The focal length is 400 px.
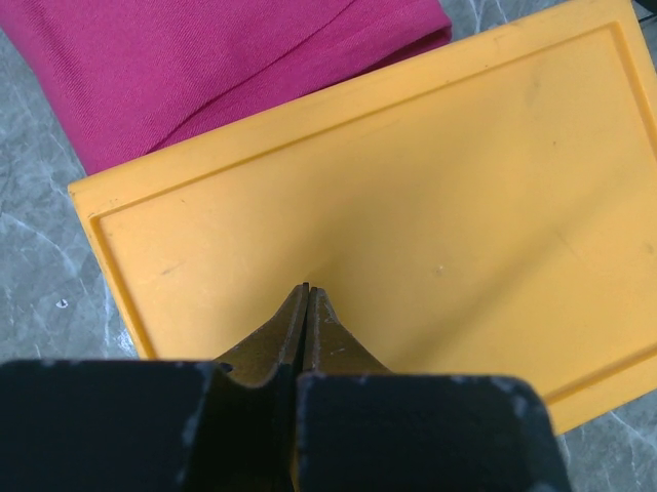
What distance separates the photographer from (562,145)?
161mm

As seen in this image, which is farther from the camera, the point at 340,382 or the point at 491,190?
the point at 491,190

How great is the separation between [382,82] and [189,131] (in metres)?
0.153

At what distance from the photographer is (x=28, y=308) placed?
27.9 centimetres

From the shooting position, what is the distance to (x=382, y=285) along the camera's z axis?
0.512 ft

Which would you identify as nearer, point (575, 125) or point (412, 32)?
point (575, 125)

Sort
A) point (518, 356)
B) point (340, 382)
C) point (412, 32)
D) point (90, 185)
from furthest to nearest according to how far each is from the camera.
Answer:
point (412, 32), point (518, 356), point (90, 185), point (340, 382)

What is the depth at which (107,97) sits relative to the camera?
0.254m

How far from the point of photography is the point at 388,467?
1.14 inches

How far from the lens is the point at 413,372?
0.519ft

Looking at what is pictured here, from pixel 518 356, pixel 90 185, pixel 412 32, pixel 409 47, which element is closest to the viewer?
pixel 90 185

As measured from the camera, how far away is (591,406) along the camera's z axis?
163 mm

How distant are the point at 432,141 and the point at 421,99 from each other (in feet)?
0.055

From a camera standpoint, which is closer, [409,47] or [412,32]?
[412,32]

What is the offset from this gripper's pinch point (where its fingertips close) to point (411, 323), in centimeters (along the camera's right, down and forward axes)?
(3.9, 1.2, 0.8)

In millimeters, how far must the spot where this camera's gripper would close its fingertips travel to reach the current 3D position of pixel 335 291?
11

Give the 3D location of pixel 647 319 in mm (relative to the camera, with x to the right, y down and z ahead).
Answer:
(135, 30, 167)

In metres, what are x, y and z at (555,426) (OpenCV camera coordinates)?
(0.093, 0.072, 0.161)

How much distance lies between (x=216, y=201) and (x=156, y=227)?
0.078 feet

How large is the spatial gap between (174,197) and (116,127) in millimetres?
143

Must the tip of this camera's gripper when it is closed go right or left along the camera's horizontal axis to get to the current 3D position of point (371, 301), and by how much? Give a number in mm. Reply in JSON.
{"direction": "right", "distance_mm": 23}

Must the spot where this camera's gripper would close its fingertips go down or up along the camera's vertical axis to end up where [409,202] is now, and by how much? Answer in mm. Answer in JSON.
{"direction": "up", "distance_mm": 36}

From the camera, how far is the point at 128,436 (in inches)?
1.18

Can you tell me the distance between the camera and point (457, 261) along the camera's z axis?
0.520 ft

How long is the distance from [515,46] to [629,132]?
0.197 feet

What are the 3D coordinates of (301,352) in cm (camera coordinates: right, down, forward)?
(-0.6, 2.3, 8.9)

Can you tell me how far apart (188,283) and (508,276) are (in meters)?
0.125
